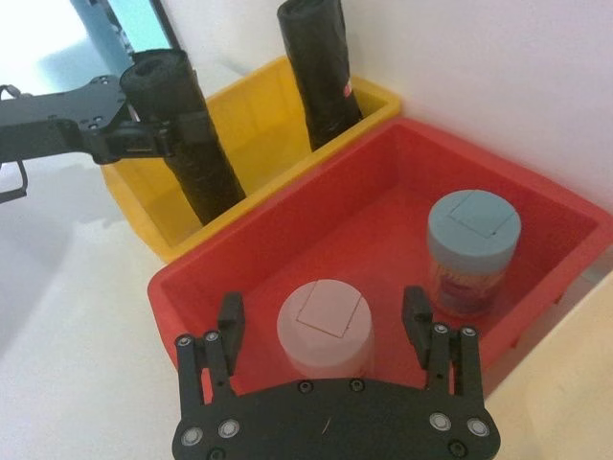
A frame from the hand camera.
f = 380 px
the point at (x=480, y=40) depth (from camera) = 248 mm
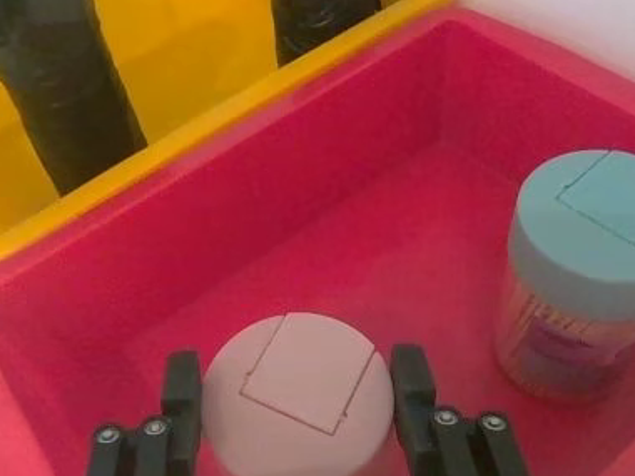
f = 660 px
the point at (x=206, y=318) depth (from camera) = 277 mm
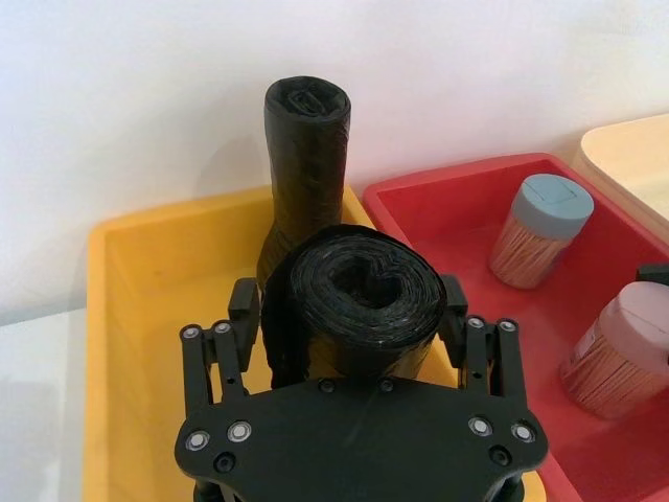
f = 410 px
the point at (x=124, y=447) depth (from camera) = 203 mm
